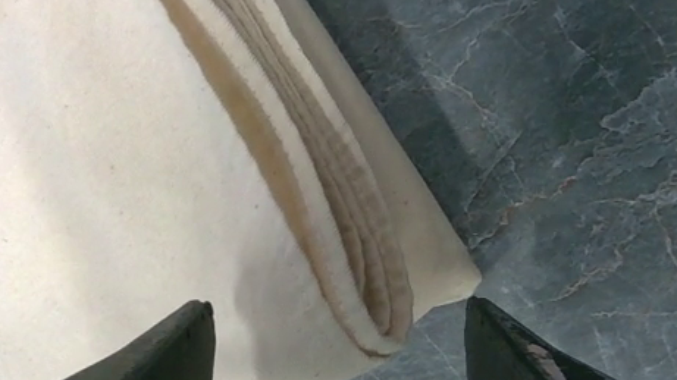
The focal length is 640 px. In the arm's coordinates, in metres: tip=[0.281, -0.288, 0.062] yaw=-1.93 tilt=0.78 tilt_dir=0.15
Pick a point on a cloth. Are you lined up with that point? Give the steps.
Cloth: at (63, 66)
Going straight down, the gripper lands at: (336, 315)
Gap right in the picture: about -0.082 m
Gap up in the picture: about 0.059 m
Picture right, in the arm's axes = (cos(yaw), sin(yaw)) = (cos(-1.93), sin(-1.93)) = (-0.352, -0.936)
Picture up, in the arm's axes = (-sin(yaw), cos(yaw)) = (0.936, -0.352)
Move = gap right * picture right + gap up * picture up = -0.082 * (-0.352, -0.936) + 0.059 * (0.936, -0.352) = (0.084, 0.056) m
New position = tip + move = (0.281, -0.288) + (0.084, 0.056) = (0.365, -0.232) m
Length of the move = sqrt(0.084^2 + 0.056^2) = 0.101 m
Lined up (within 0.02 m)? 0.101 >= 0.02, so no
